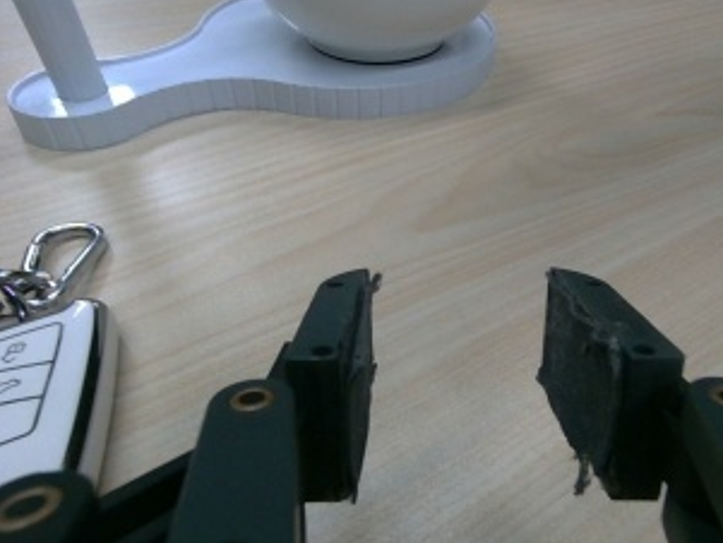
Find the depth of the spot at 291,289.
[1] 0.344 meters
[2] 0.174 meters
[2]

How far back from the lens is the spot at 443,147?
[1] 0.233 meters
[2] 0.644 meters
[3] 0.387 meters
[1]

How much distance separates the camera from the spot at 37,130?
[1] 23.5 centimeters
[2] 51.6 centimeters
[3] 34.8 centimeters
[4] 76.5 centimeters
[1]

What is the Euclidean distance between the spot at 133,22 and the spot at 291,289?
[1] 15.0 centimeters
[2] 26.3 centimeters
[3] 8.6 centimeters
[2]

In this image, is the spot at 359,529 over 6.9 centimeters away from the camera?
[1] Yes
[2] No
[1]

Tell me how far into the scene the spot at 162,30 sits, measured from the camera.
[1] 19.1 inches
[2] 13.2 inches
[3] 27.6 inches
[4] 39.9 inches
[2]

